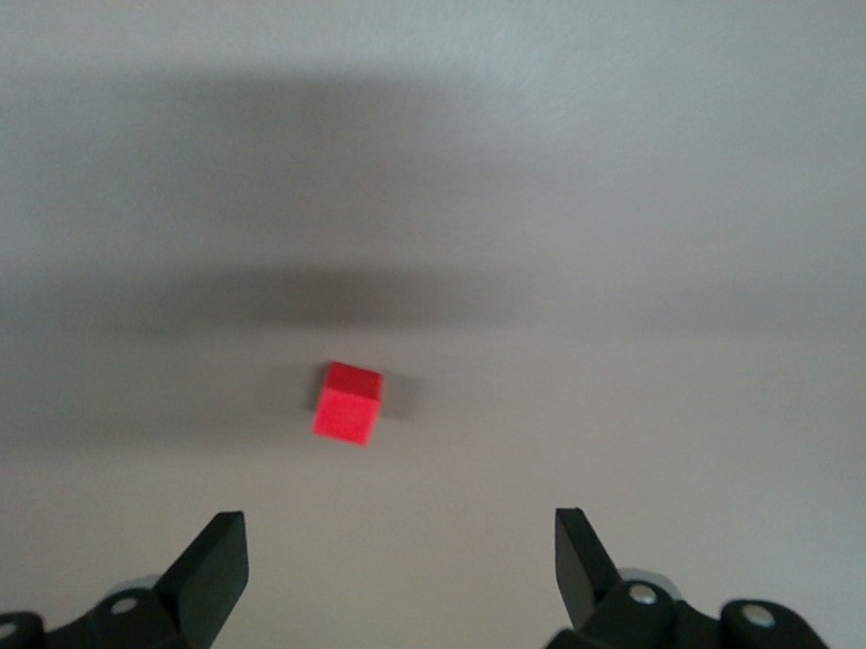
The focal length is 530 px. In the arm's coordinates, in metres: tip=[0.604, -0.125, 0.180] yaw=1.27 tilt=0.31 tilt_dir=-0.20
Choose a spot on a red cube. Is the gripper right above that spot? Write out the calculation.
Red cube: pixel (349, 399)
Spot straight below the gripper: (406, 307)
Error right in the picture ≈ -0.035 m
Error up in the picture ≈ -0.049 m
Picture right, in the arm's axes = (cos(yaw), sin(yaw)) = (cos(1.27), sin(1.27)) = (0.296, 0.955)
Picture up, in the arm's axes = (-sin(yaw), cos(yaw)) = (-0.955, 0.296)
Move = error right * picture right + error up * picture up = -0.035 * (0.296, 0.955) + (-0.049) * (-0.955, 0.296) = (0.036, -0.048) m
Target = tip + move = (0.604, -0.125) + (0.036, -0.048) = (0.640, -0.173) m
Length of the move = sqrt(0.036^2 + (-0.048)^2) = 0.060 m
Lined up (within 0.02 m)? 0.060 >= 0.02, so no
